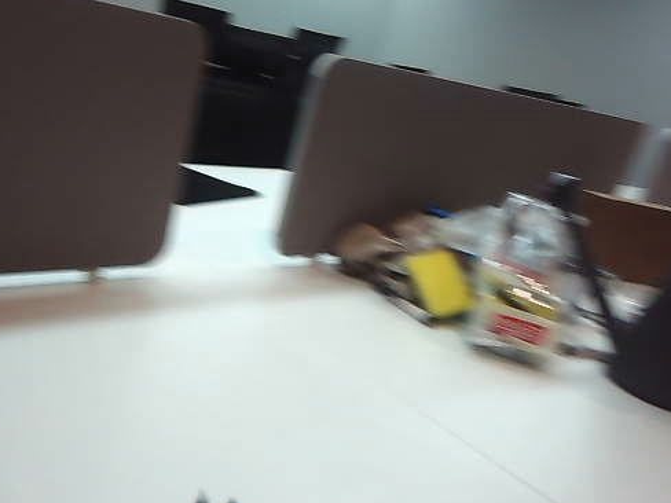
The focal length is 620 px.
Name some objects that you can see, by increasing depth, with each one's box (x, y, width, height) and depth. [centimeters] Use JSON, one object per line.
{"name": "clear plastic bag", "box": [468, 192, 100, 172], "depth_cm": 84.2}
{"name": "yellow sponge", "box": [404, 249, 68, 68], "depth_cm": 94.8}
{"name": "black office chair", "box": [216, 25, 77, 53], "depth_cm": 337.7}

